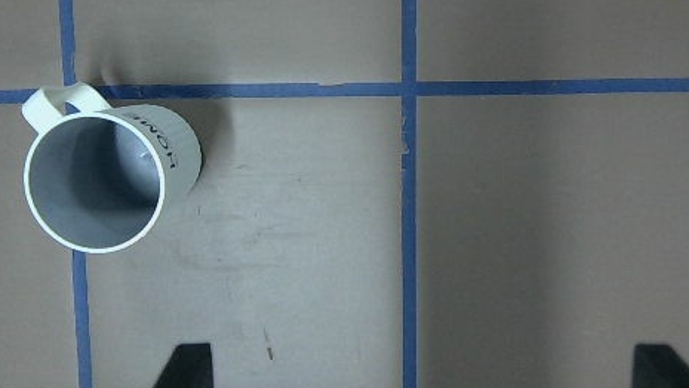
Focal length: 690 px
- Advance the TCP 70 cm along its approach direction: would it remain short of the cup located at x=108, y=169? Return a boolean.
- false
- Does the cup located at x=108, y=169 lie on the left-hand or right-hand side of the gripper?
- Left, judging by the image.
